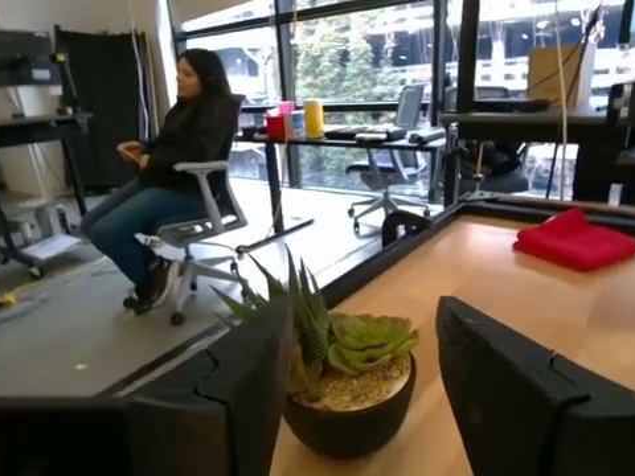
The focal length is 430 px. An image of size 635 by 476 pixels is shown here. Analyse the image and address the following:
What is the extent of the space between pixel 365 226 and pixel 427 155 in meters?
0.688

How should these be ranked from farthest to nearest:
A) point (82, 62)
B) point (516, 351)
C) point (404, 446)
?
point (82, 62), point (404, 446), point (516, 351)

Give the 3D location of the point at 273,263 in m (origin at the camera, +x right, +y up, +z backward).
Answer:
(-0.271, -0.159, -2.657)

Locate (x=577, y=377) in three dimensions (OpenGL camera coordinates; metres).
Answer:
(0.040, -0.021, -0.064)

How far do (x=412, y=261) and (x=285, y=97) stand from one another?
3421 mm

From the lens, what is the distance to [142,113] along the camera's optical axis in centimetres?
375.3

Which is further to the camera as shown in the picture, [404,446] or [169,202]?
[169,202]

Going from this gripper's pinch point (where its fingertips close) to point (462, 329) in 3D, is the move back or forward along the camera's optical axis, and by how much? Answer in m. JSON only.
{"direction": "back", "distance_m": 0.023}

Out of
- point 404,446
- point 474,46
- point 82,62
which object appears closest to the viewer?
point 404,446

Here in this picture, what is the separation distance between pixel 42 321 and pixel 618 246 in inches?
96.45

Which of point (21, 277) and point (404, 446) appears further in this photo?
point (21, 277)

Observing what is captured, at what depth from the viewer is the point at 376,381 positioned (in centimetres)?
27.7

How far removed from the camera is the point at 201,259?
103.67 inches

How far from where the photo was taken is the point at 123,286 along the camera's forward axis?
99.25 inches

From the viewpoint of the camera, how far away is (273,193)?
3083 millimetres

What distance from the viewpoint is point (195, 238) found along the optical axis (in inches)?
81.03

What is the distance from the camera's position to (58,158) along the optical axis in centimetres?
351.0

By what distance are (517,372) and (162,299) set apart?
228.5cm

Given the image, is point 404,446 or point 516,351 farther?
point 404,446

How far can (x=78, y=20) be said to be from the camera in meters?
3.533

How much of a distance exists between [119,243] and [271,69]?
241.5 cm

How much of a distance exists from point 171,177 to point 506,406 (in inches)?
79.03

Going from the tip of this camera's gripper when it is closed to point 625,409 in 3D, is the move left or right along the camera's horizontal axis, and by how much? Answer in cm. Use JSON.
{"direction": "right", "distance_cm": 2.7}

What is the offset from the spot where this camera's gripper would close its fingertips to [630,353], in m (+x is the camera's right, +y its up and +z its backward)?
(0.273, -0.086, -0.271)

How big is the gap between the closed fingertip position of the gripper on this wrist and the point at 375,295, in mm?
413

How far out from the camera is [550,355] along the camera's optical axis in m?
0.073

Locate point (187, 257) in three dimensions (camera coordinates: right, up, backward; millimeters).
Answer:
(-697, -103, -2316)
